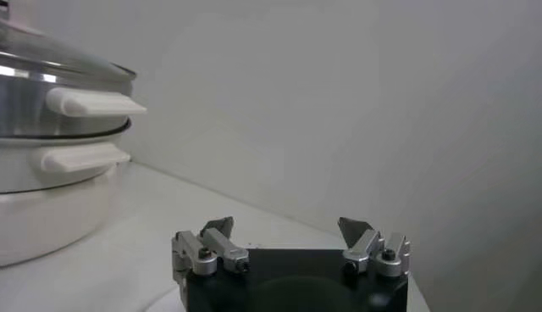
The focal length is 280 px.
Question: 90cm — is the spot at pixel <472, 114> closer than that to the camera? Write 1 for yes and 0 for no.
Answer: 1

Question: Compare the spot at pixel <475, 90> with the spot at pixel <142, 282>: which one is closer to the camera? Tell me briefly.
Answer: Should be the spot at pixel <142, 282>.

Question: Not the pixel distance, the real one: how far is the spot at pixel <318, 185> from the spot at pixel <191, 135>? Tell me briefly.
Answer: Close to 30cm.

